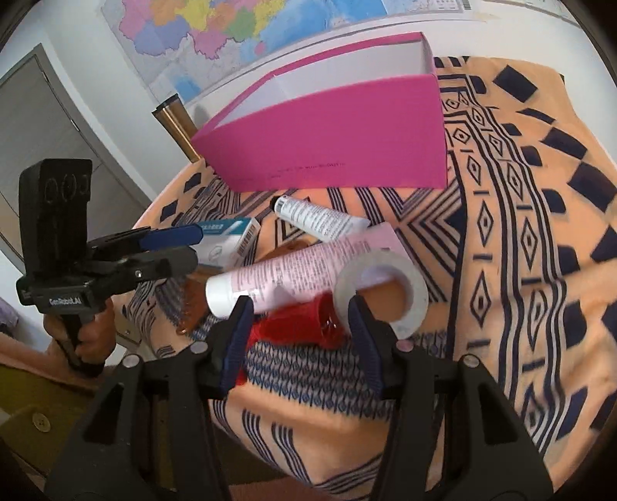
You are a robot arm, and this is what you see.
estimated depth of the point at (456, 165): 0.190 m.
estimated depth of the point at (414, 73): 0.272 m.
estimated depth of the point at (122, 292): 0.111 m.
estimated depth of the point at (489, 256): 0.126 m.
